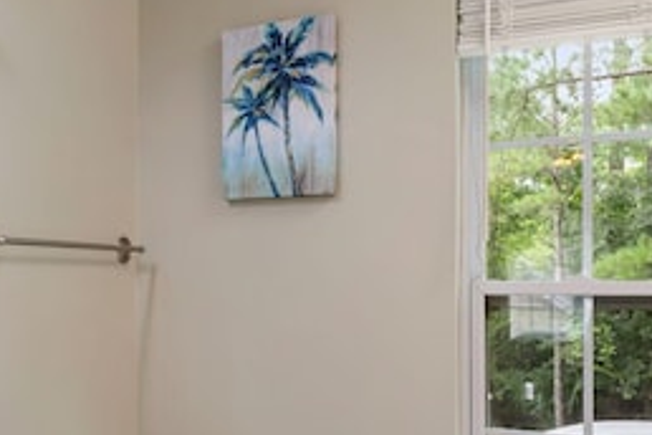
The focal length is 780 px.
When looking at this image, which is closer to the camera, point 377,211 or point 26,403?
point 26,403

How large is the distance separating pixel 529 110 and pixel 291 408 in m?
0.94

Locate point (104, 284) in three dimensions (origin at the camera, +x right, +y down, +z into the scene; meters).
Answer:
(-0.61, 0.18, 2.06)

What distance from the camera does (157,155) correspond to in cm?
221

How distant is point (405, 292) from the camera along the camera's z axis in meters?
1.98

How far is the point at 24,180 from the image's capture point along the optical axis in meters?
1.73

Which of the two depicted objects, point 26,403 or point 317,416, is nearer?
point 26,403

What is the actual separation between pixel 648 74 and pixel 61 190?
54.8 inches

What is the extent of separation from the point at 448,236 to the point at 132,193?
0.88 m

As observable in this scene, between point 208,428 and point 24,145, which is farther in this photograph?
point 208,428

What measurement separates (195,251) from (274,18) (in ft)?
2.14

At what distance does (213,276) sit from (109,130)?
493 mm

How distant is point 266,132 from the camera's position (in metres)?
2.07

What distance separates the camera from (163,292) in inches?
85.7

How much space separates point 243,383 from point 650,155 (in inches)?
43.5

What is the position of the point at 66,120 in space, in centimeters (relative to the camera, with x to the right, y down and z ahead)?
(-65, -25, 191)

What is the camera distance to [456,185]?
1971 mm

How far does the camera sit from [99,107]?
206 cm

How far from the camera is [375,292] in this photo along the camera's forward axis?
78.7 inches

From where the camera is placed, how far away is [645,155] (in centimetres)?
197

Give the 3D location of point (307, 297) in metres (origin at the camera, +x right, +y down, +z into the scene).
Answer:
(-0.06, 0.21, 2.05)
